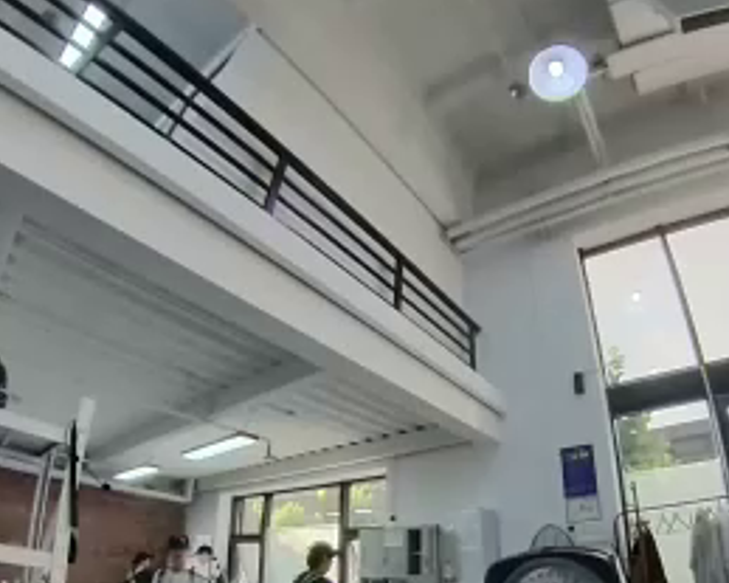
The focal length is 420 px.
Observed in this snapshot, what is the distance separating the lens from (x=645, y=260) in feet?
12.582

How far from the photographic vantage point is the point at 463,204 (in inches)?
199.80

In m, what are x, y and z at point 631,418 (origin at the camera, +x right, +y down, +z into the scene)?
(2.325, 1.020, 3.133)

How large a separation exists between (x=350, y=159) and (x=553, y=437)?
304.6cm

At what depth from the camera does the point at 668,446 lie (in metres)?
2.794

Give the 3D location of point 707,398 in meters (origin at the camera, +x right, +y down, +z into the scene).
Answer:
(2.856, 0.752, 2.774)

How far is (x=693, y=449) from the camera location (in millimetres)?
2642

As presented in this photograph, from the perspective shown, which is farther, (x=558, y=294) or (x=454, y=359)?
(x=558, y=294)

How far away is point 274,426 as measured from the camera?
4.173m

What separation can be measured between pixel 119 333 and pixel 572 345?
12.148 feet

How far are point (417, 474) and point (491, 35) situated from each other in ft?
14.650

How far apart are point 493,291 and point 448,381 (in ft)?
5.608

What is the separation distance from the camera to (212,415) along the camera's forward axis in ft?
11.444

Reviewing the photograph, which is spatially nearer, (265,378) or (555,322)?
(265,378)

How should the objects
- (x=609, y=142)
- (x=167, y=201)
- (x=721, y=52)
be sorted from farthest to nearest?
(x=609, y=142) → (x=721, y=52) → (x=167, y=201)

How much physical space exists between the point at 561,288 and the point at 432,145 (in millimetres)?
2192

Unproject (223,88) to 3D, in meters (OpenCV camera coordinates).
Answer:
(-0.993, -1.424, 3.035)

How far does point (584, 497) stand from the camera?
2845 mm

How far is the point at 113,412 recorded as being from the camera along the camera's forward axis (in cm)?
410.1

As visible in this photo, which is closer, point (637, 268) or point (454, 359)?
point (454, 359)

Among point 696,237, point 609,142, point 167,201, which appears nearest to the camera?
point 167,201

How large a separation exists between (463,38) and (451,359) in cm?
318.7

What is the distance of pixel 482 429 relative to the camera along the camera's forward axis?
343.5cm
